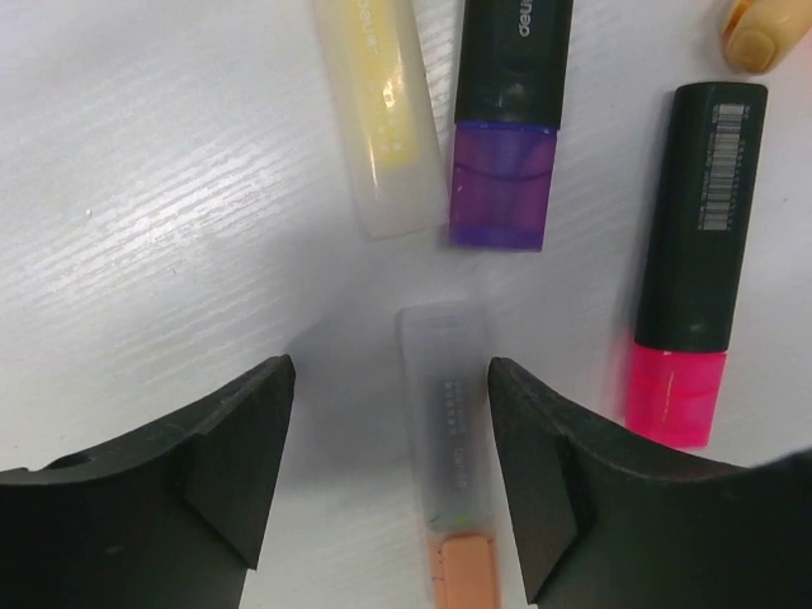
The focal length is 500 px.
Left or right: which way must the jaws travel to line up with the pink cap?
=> Right
